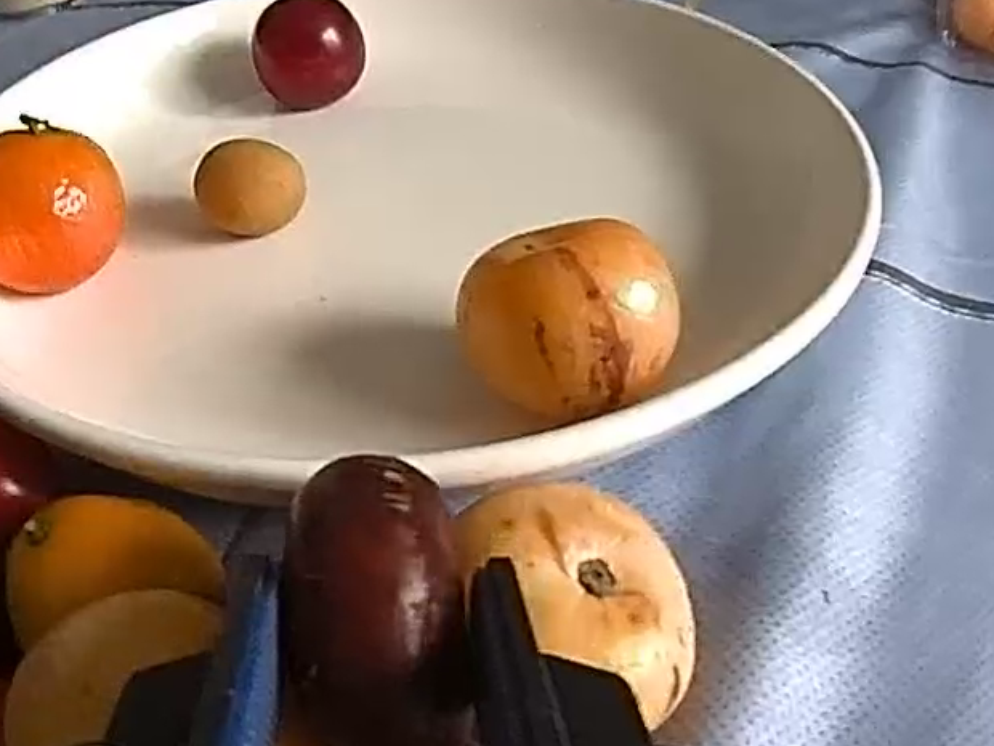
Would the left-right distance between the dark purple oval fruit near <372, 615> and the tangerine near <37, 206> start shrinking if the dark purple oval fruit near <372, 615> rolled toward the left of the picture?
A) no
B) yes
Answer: B
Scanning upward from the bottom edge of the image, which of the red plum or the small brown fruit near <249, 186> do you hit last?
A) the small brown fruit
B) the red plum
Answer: B
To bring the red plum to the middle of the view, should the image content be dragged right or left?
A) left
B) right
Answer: B
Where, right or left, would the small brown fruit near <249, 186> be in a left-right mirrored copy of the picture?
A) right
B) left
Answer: A
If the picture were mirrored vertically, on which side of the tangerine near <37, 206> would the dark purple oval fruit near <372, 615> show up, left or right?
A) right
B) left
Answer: A
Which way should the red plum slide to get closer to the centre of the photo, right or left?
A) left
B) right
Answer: B
